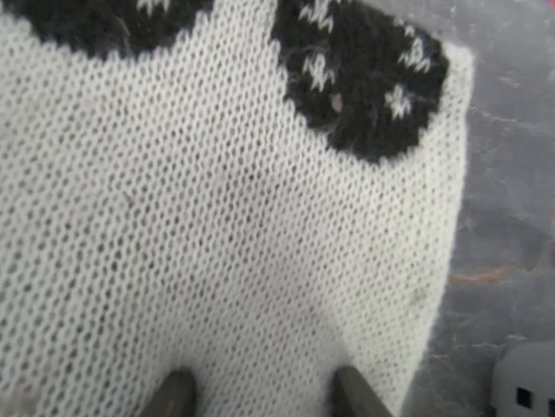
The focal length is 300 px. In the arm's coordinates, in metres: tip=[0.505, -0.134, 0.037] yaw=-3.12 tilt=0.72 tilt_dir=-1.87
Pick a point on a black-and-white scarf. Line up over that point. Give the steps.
Black-and-white scarf: at (150, 202)
Where the gripper would land: (257, 382)
Offset right in the image ~ -0.034 m
Offset up in the image ~ 0.050 m
Image right, in the arm's axes = (cos(yaw), sin(yaw)) = (cos(-3.12), sin(-3.12)) = (-1.000, -0.022)
Image up, in the arm's axes = (-sin(yaw), cos(yaw)) = (0.022, -1.000)
Move = offset right * image right + offset up * image up = -0.034 * (-1.000, -0.022) + 0.050 * (0.022, -1.000) = (0.035, -0.049) m
New position = tip + move = (0.505, -0.134) + (0.035, -0.049) = (0.540, -0.183) m
Length of the move = sqrt(0.035**2 + (-0.049)**2) = 0.060 m
Lined up already (within 0.02 m)? 0.060 >= 0.02, so no
